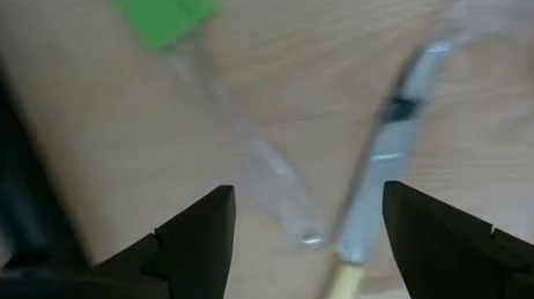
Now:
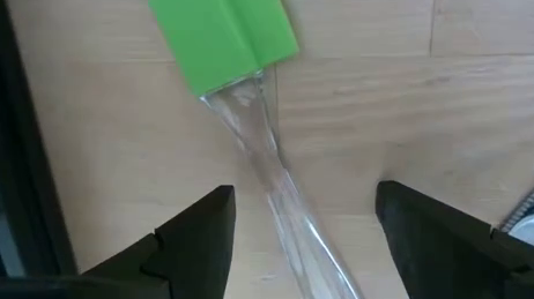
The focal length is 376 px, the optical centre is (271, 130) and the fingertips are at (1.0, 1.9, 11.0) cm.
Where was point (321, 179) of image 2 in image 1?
[252, 100]
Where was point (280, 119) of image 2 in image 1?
[214, 58]
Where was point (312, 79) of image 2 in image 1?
[231, 24]
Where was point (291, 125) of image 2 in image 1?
[223, 62]
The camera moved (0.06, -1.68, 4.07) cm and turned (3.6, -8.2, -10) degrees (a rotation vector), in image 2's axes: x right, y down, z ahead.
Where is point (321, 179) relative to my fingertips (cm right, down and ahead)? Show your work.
Same point in image 1: (252, 100)
Lens distortion: small
Without the rotation = (252, 100) rotated by (-3.6, 8.2, 10) degrees = (309, 125)
Parallax in y = 125 − 179 = -54 px
Pixels from centre = 125 − 130 = -5 px
Depth = (focal length × move down − pixels from centre × move ahead) ÷ parallax = (376 × (-1.68) − (-5) × 4.07) ÷ (-54) = (-631.68 − (-20.35)) ÷ (-54) = -611.33 ÷ (-54) = 11.3 cm
Right of the camera = (x − centre x) × depth ÷ focal length = (321 − 271) × 11.3 ÷ 376 = 1.5 cm
Down from the camera = (y − centre y) × depth ÷ focal length = (179 − 130) × 11.3 ÷ 376 = 1.5 cm
Offset = (right, down, depth) − fingertips = (1.5, 1.5, 11.3) − (1.0, 1.9, 11.0) = (0.5, -0.4, 0.3) cm
Between the fingers? yes
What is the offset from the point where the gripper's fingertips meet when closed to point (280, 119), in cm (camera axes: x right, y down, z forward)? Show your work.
Same point in image 1: (214, 58)
Lens distortion: small
Without the rotation = (214, 58) rotated by (-3.6, 8.2, 10) degrees = (279, 79)
Parallax in y = 79 − 119 = -40 px
Pixels from centre = 79 − 130 = -51 px
Depth = (focal length × move down − pixels from centre × move ahead) ÷ parallax = (376 × (-1.68) − (-51) × 4.07) ÷ (-40) = (-631.68 − (-207.57)) ÷ (-40) = -424.11 ÷ (-40) = 10.6 cm
Right of the camera = (x − centre x) × depth ÷ focal length = (280 − 271) × 10.6 ÷ 376 = 0.3 cm
Down from the camera = (y − centre y) × depth ÷ focal length = (119 − 130) × 10.6 ÷ 376 = -0.3 cm
Offset = (right, down, depth) − fingertips = (0.3, -0.3, 10.6) − (1.0, 1.9, 11.0) = (-0.7, -2.2, -0.4) cm
Between the fingers? no
